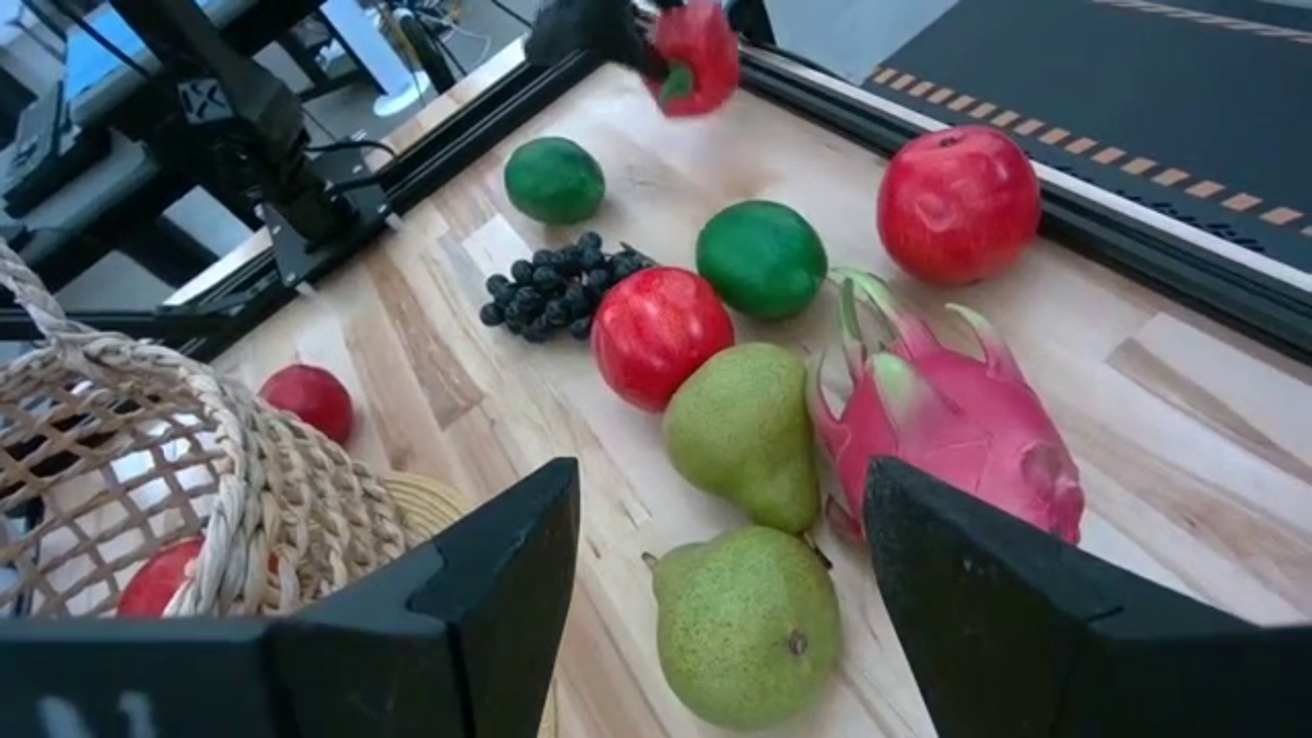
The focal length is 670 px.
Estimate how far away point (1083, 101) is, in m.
1.533
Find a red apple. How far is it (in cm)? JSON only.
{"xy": [958, 201], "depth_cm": 32.9}
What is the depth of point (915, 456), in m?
0.247
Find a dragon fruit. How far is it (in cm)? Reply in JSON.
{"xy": [944, 419], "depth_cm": 24.6}
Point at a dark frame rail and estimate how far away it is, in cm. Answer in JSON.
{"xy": [1067, 195], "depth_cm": 36.5}
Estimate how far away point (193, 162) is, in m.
0.861
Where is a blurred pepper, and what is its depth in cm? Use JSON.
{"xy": [693, 50], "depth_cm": 48.0}
